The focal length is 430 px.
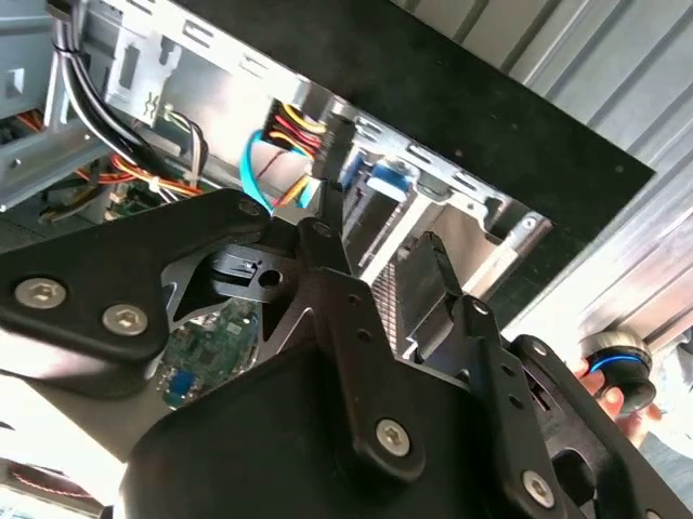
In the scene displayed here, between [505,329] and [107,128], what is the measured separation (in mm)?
231

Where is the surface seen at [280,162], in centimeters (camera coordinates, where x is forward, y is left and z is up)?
(35.2, 5.3, 7.7)

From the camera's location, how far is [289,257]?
0.11 metres

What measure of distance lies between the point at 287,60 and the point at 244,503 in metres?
0.14

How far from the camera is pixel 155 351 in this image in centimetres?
6.7

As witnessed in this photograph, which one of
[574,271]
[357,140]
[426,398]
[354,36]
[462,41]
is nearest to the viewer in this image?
[426,398]

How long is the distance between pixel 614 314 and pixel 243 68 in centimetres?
40.0

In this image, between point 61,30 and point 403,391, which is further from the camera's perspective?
point 61,30

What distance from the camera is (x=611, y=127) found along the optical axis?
0.31 metres

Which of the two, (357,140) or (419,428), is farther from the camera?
(357,140)

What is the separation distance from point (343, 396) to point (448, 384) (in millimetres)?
32

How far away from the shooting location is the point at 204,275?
106 millimetres

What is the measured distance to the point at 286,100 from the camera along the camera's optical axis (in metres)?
0.16

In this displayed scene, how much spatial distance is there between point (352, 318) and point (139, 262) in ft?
0.14

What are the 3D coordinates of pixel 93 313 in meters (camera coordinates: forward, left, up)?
(0.067, 0.040, -0.009)

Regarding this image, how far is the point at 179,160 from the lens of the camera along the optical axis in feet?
1.14

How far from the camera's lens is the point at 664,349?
0.42m

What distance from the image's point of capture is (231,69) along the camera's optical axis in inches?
6.18

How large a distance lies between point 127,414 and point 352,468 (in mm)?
36

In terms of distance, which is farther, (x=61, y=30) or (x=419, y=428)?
(x=61, y=30)

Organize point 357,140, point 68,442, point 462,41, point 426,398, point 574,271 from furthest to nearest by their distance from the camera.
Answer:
point 574,271
point 462,41
point 357,140
point 426,398
point 68,442

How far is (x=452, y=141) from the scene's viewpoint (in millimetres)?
158

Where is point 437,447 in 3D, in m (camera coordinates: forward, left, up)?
(0.075, -0.016, -0.033)
